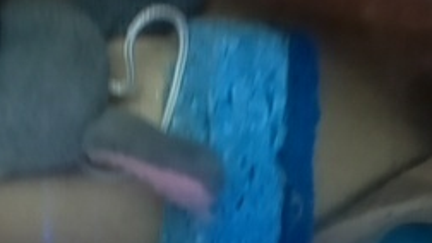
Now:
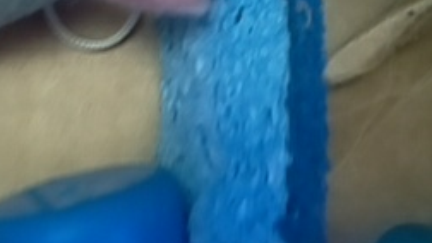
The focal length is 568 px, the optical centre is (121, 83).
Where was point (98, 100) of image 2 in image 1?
[104, 226]
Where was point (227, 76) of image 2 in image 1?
out of view
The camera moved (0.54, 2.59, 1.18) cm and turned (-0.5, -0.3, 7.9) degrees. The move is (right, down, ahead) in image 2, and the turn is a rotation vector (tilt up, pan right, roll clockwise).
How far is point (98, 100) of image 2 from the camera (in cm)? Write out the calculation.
Match in image 1: (104, 226)
Lens distortion: small
With the camera's turn undone = (104, 226) rotated by (0.5, 0.3, -7.9) degrees = (126, 222)
Disparity in y = 222 - 100 = 122 px
Pixels from centre = 222 - 83 = 139 px
Depth = (focal length * move down - pixels from centre * move ahead) / disparity = (568 * 2.59 - 139 * 1.18) / 122 = (1471.12 - 164.02) / 122 = 1307.1 / 122 = 10.7 cm
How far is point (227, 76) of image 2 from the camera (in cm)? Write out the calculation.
Match in image 1: out of view, so can't triangulate
Depth: about 8.1 cm
